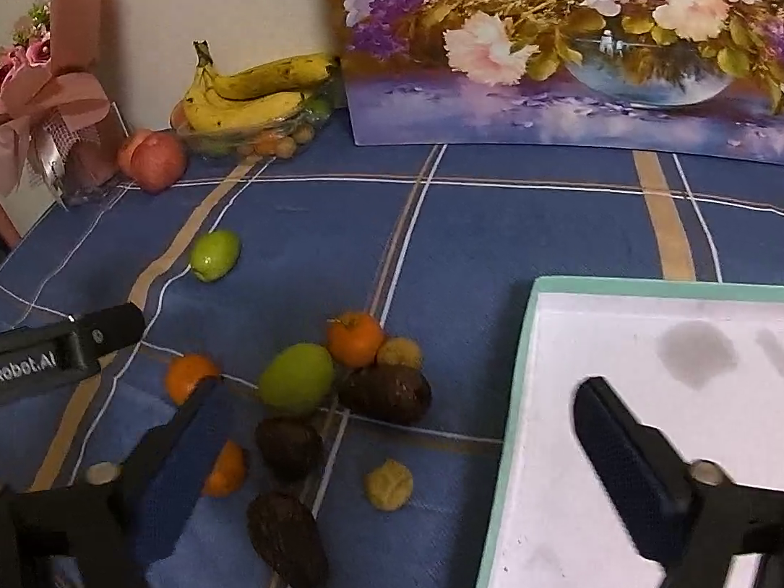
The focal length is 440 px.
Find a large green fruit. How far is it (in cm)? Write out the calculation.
Pixel: (295, 382)
Edges: (273, 358), (322, 399)
Span in the image = √((322 - 273)² + (399 - 358)²) = 64 px
Actual span ≈ 3.7 cm
Distance from the camera = focal length × actual span / span in the image = 440 × 3.7 / 64 = 25.4 cm
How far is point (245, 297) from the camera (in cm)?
33.6
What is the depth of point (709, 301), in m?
0.233
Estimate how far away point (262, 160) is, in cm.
49.7
